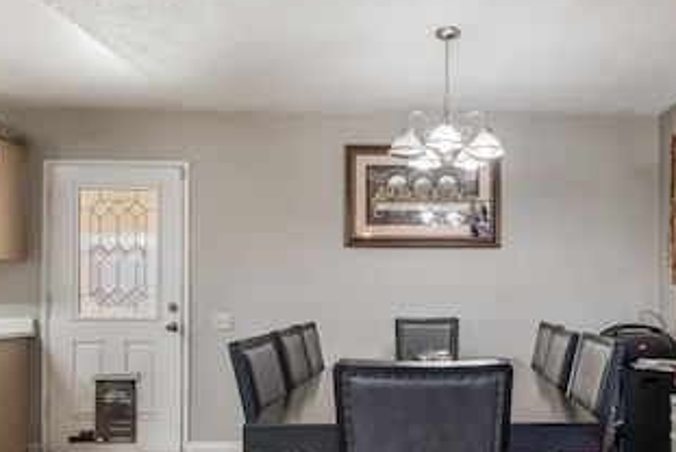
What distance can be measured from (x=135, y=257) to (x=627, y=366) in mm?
3575

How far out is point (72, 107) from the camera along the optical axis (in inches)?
204

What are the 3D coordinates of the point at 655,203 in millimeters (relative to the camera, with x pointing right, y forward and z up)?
(2376, 4494, 182)

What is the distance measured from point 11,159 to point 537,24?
3780mm

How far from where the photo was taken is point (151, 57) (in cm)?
398

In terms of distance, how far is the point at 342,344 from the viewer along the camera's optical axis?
4.71 metres

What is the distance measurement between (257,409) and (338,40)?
6.83 feet

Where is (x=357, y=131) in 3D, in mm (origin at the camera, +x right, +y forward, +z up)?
(178, 4870, 678)

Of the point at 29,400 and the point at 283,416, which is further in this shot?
the point at 29,400

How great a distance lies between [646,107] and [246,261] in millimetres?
3105

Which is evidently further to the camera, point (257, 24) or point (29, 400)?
point (29, 400)

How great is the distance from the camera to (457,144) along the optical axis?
2.98 meters

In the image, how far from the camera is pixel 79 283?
16.7 ft

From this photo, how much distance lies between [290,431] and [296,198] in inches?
123

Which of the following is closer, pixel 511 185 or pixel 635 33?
pixel 635 33

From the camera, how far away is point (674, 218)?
13.4ft

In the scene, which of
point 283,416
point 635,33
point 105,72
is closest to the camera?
point 283,416

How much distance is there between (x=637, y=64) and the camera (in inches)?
140

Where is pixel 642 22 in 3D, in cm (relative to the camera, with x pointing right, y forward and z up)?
(149, 303, 100)

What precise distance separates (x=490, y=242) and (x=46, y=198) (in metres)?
3.23

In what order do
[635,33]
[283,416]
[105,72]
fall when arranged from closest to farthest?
[283,416], [635,33], [105,72]

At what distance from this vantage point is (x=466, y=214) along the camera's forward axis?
183 inches

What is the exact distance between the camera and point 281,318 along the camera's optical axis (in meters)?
4.82
